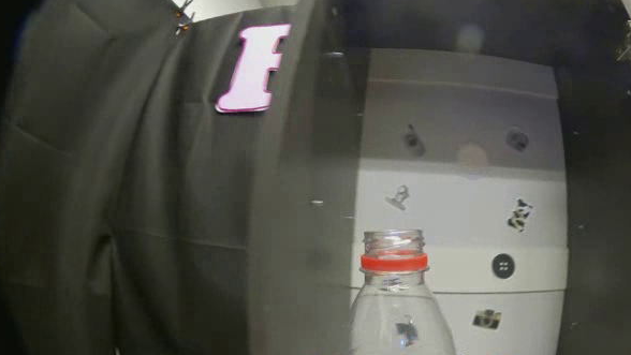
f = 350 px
Kindly provide the distance between the white back panel at (465, 237) and the point at (149, 151). about 86.5 centimetres
In terms of distance to the camera, which is greater: the white back panel at (465, 237) or the open cabinet at (465, 11)? the white back panel
If you stretched a string from the open cabinet at (465, 11) straight to the point at (125, 176), how long would it be? about 96.1 centimetres
